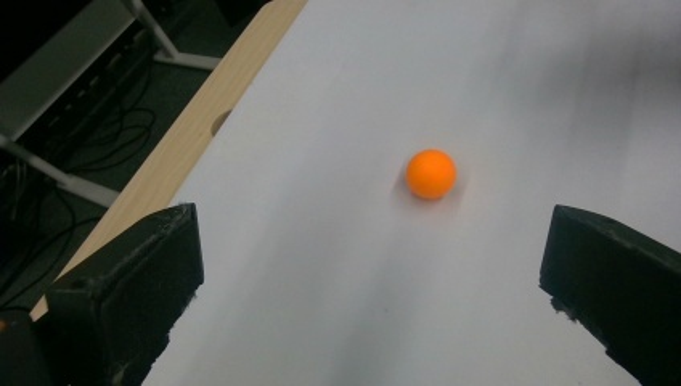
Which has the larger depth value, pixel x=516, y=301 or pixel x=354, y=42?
Pixel x=354, y=42 is deeper.
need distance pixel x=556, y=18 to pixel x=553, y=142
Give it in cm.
~16.5 centimetres
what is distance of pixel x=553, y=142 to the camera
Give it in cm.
It's roughly 30.1 centimetres from the lens.
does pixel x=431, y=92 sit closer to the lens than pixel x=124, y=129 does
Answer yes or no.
yes
